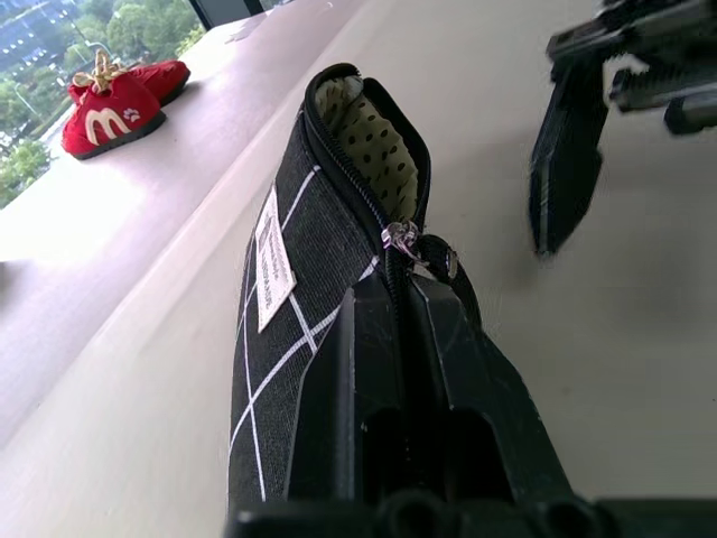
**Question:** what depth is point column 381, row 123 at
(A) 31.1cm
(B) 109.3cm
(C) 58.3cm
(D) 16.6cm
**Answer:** (D)

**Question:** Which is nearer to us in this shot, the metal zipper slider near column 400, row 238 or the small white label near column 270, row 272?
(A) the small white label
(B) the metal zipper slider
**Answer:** (B)

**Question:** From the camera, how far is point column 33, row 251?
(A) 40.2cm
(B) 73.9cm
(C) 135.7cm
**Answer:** (A)

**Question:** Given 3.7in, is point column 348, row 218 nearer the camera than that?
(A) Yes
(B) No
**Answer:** (B)

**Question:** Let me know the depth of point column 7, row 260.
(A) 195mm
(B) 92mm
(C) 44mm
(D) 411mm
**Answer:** (D)

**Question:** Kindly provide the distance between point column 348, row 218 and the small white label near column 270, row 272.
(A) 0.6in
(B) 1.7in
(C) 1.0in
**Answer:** (B)

